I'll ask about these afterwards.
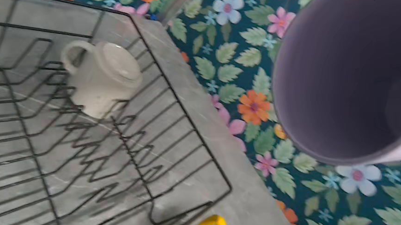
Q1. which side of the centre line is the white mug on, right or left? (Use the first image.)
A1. Left

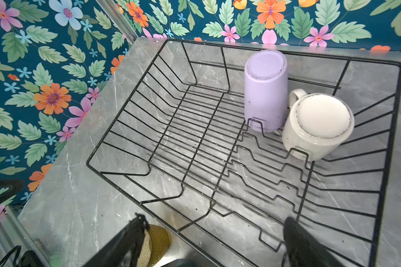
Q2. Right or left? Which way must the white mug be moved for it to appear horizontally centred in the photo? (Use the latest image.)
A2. Left

